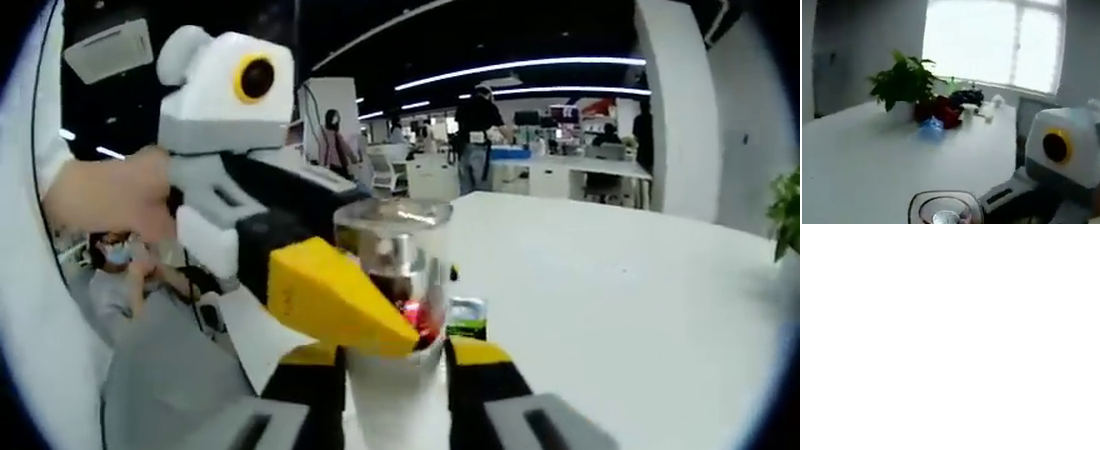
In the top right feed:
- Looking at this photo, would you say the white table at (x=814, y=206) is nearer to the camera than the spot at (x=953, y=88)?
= yes
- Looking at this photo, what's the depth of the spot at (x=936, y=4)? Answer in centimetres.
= 219.1
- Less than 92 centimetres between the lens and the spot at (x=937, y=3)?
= no
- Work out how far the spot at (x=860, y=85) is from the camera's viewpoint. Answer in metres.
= 2.607
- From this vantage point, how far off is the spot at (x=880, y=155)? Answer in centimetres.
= 62.2
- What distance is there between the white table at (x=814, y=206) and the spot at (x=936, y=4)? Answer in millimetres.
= 2495
